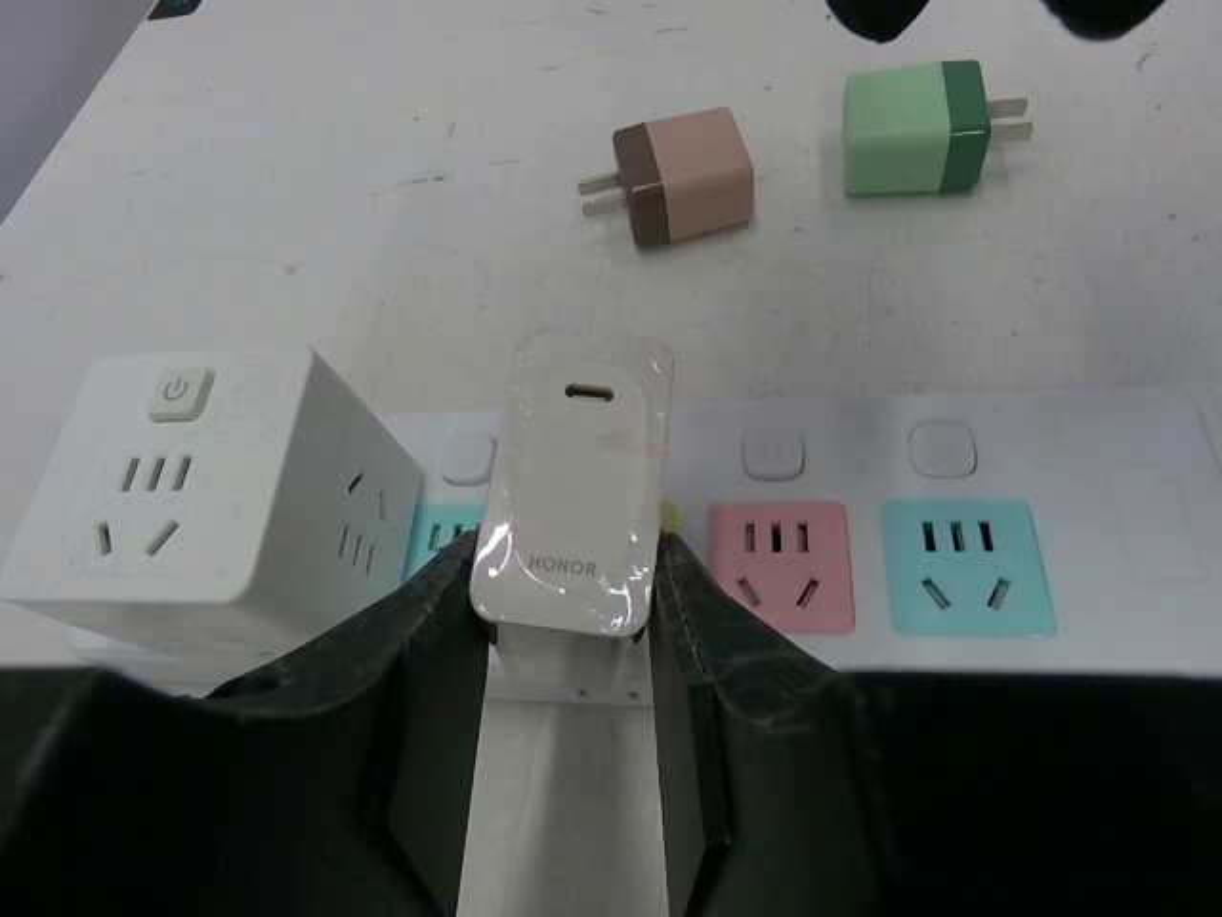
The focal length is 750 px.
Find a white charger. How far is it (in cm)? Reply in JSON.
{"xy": [566, 554], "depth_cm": 11.8}
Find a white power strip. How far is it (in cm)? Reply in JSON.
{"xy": [1114, 469], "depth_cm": 17.6}
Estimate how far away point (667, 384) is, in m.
0.132
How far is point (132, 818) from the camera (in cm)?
4.1
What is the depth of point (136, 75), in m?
0.420
